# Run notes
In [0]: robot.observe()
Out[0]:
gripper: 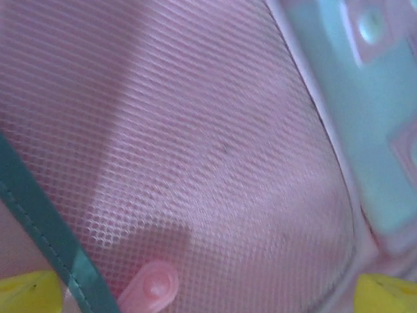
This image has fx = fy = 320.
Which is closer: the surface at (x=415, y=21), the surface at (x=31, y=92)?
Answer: the surface at (x=31, y=92)
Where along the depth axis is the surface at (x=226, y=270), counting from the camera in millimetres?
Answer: 109 mm
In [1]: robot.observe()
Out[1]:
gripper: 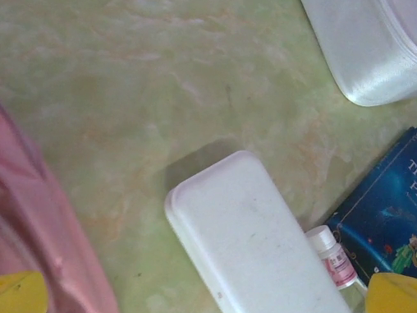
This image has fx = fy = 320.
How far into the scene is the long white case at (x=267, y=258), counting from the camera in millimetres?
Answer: 246 mm
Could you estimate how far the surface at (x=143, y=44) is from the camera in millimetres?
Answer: 298 mm
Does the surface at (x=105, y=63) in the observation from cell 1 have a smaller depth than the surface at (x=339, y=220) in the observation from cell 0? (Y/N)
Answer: N
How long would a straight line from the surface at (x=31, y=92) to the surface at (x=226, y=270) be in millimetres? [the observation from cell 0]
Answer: 81 mm
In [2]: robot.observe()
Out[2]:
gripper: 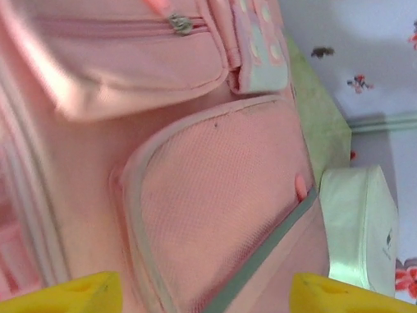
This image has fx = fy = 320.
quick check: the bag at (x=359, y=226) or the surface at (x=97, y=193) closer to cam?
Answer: the surface at (x=97, y=193)
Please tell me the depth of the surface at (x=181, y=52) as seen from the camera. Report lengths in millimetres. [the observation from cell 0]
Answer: 100 mm
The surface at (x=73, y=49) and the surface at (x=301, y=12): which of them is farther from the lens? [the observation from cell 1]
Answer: the surface at (x=301, y=12)
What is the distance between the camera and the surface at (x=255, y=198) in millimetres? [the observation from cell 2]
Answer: 207 mm
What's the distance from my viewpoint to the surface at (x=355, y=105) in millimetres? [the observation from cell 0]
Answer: 120 mm
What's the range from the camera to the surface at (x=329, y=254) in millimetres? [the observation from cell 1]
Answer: 274 mm
